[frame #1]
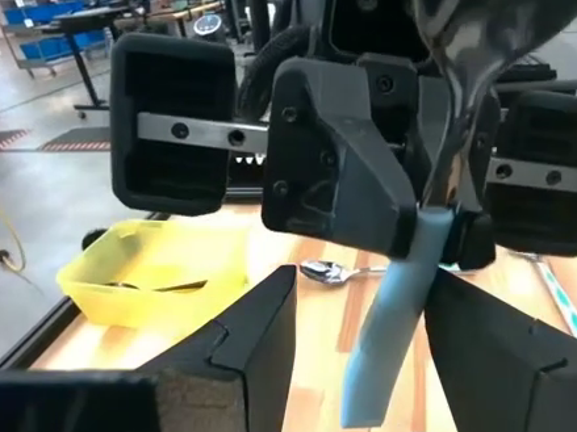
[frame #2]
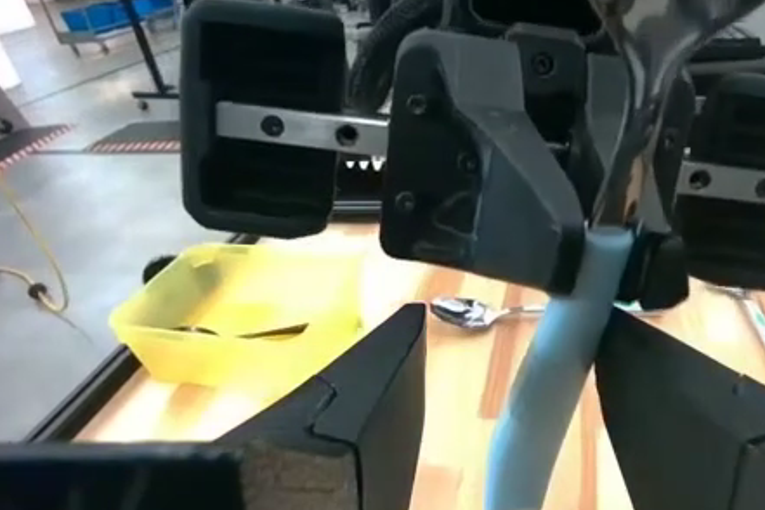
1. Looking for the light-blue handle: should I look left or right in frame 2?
right
